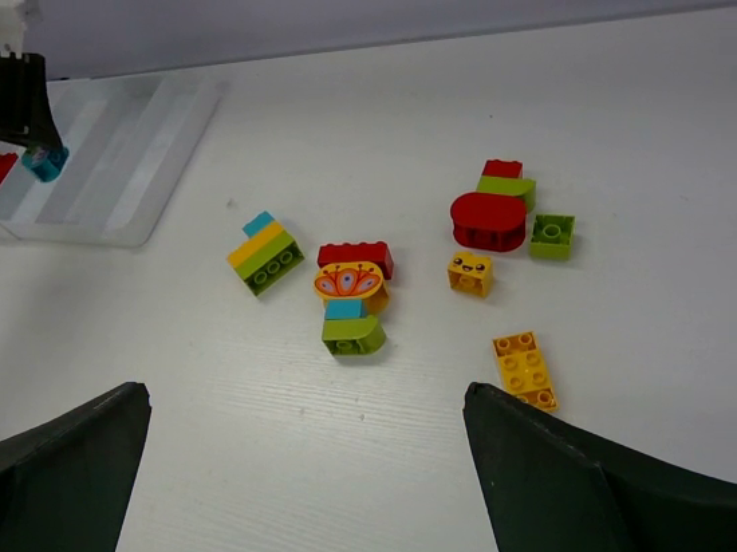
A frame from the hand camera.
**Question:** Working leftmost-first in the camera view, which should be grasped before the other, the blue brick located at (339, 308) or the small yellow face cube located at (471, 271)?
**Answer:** the blue brick

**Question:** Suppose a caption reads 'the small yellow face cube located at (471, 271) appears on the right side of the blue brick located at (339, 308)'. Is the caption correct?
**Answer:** yes

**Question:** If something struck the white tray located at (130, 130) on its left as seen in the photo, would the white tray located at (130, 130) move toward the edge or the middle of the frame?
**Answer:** the middle

